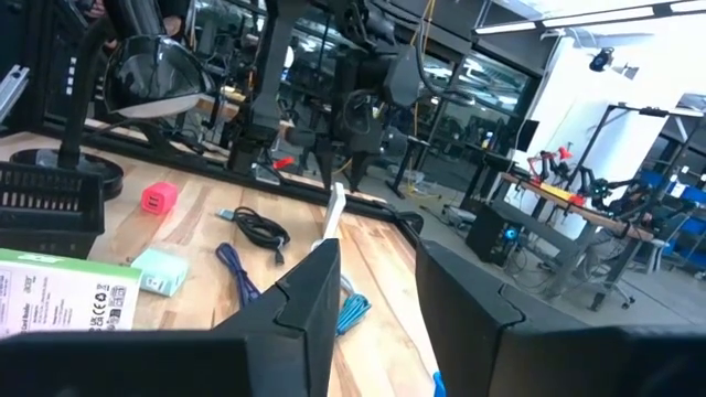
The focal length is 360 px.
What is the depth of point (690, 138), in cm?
328.1
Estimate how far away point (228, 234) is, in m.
0.515
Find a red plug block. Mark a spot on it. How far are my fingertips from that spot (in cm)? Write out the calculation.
Where the fingertips would meet: at (385, 256), depth ≈ 10.9 cm
Red plug block: at (160, 194), depth ≈ 48.9 cm
Forward = object depth - fingertip depth = 48.9 - 10.9 = 38.0 cm
Right of the fingertips ≈ -27.1 cm
Down from the fingertips ≈ -1.9 cm
Straight-line distance = √(forward² + right² + down²) = √(38.0² + (-27.1)² + (-1.9)²) = 46.7 cm
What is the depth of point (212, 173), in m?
0.698
